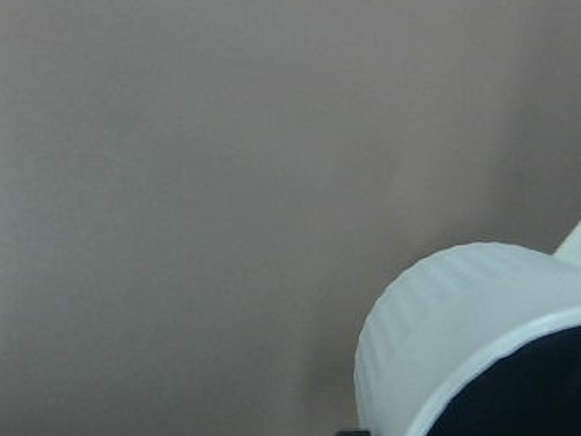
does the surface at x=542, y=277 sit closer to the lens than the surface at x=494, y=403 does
yes
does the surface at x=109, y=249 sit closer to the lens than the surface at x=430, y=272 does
no
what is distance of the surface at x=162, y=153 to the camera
roughly 25.5 centimetres
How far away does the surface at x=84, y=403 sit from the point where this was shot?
roughly 24.9 centimetres
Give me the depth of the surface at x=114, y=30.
roughly 25.5 centimetres
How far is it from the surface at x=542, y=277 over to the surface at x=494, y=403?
roughly 7.7 centimetres
